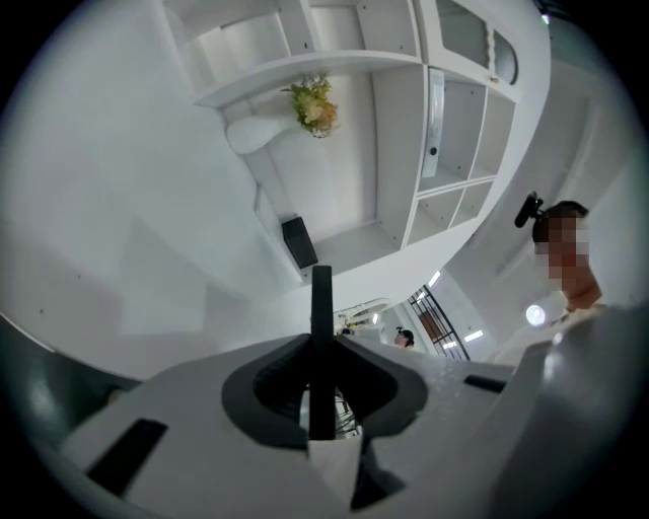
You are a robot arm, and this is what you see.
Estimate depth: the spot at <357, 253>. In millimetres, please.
734 mm.
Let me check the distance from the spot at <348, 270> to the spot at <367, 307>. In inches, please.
It comes to 52.2 in.
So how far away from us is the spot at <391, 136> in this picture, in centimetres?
The depth is 42.2 cm.
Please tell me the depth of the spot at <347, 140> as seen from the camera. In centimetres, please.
It's 49.4 cm away.
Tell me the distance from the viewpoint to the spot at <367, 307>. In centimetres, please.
The depth is 181.3 cm.
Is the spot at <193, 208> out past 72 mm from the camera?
yes
